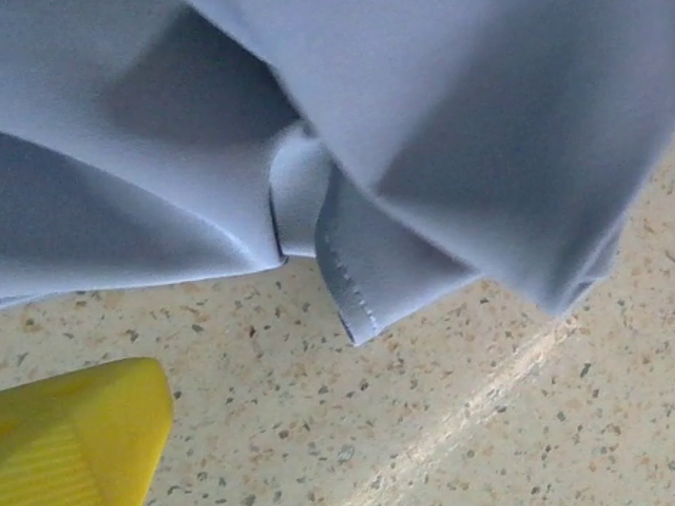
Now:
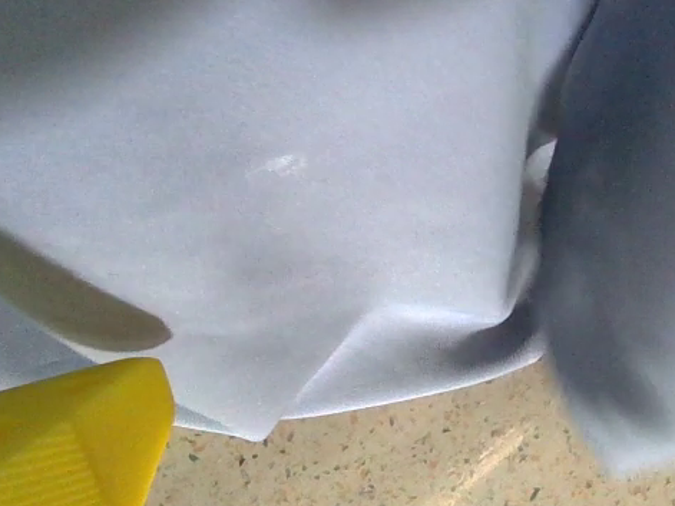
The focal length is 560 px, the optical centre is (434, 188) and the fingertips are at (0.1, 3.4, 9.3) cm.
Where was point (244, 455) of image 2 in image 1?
[254, 326]
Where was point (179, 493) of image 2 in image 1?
[185, 365]
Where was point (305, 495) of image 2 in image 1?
[327, 369]
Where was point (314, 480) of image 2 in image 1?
[336, 353]
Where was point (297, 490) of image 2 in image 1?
[317, 364]
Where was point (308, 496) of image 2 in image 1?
[330, 370]
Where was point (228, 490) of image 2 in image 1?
[239, 363]
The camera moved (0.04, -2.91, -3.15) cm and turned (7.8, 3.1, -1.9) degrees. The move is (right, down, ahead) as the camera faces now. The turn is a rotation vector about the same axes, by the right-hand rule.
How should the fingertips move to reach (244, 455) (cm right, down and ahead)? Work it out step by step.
Match in image 1: (254, 326)
Lens distortion: small
Corrected for the turn = (254, 326) rotated by (-7.8, -3.1, 1.9) degrees = (205, 407)
Shift in y = 407 - 455 = -48 px
Pixels from centre = 407 - 188 = 219 px
Depth = (focal length * move down - pixels from centre * move ahead) / shift = (560 * (-2.91) - 219 * (-3.15)) / (-48) = (-1629.6 - (-689.85)) / (-48) = -939.75 / (-48) = 19.6 cm
Right of the camera = (x - centre x) * depth / focal length = (244 - 434) * 19.6 / 560 = -6.7 cm
Down from the camera = (y - centre y) * depth / focal length = (455 - 188) * 19.6 / 560 = 9.3 cm
Offset = (right, down, depth) - fingertips = (-6.7, 9.3, 19.6) - (0.1, 3.4, 9.3) = (-6.8, 5.9, 10.3) cm
Between the fingers? no
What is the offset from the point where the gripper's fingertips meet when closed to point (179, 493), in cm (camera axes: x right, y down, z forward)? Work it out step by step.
Match in image 1: (185, 365)
Lens distortion: small
Corrected for the turn = (185, 365) rotated by (-7.8, -3.1, 1.9) degrees = (125, 450)
Shift in x = 125 - 179 = -54 px
Pixels from centre = 125 - 434 = -309 px
Depth = (focal length * move right - pixels from centre * move ahead) / shift = (560 * 0.04 - (-309) * (-3.15)) / (-54) = (22.4 - 973.35) / (-54) = -950.95 / (-54) = 17.6 cm
Right of the camera = (x - centre x) * depth / focal length = (179 - 434) * 17.6 / 560 = -8.0 cm
Down from the camera = (y - centre y) * depth / focal length = (493 - 188) * 17.6 / 560 = 9.6 cm
Offset = (right, down, depth) - fingertips = (-8.0, 9.6, 17.6) - (0.1, 3.4, 9.3) = (-8.1, 6.2, 8.3) cm
Between the fingers? no
